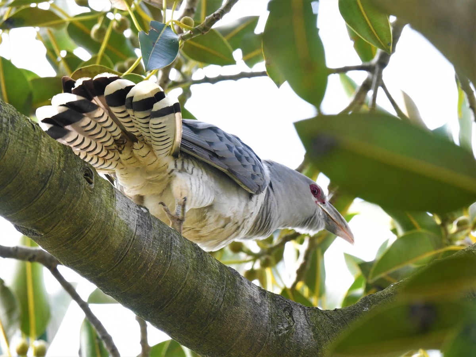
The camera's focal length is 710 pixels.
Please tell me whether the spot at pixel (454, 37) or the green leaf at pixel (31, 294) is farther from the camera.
the green leaf at pixel (31, 294)
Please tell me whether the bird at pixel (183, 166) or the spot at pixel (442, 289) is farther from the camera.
the bird at pixel (183, 166)
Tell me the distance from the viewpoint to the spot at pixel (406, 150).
~51.2 centimeters
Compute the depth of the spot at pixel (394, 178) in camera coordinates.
~51.5 centimeters
